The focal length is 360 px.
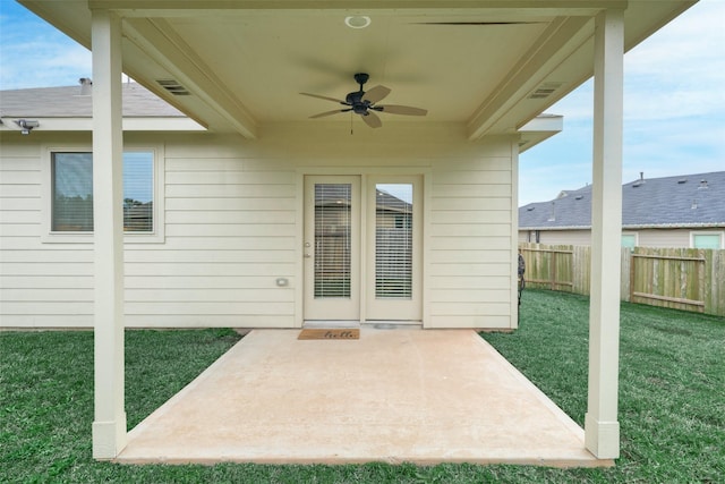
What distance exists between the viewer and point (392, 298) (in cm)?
470

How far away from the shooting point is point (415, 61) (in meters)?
2.93

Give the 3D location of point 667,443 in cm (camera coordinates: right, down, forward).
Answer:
(173, 114, 203)

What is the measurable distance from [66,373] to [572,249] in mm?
8490

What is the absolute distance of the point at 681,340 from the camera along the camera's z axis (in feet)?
13.4

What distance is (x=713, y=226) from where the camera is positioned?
31.4ft

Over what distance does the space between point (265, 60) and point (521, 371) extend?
3.42 metres

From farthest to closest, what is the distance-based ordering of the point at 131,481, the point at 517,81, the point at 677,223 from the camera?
the point at 677,223 → the point at 517,81 → the point at 131,481

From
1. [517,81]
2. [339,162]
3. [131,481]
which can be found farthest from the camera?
[339,162]

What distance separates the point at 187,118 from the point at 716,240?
1287cm

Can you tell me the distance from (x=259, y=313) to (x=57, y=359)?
1.98 m

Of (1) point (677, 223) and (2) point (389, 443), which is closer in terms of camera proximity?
(2) point (389, 443)

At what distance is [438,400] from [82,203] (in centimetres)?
488

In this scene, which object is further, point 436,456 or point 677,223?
point 677,223

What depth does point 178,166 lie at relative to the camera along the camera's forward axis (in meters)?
4.53

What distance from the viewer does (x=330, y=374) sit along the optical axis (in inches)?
120

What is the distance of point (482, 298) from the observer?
4555 millimetres

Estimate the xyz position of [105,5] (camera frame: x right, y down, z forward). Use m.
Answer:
(-1.38, -1.28, 1.93)

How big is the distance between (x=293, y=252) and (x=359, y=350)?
1.57m

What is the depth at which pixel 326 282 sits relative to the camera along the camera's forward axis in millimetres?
4715

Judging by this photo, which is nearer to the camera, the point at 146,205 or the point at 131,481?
the point at 131,481

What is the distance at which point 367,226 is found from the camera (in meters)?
4.66

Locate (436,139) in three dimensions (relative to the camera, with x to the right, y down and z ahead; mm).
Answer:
(939, -1290, 4531)
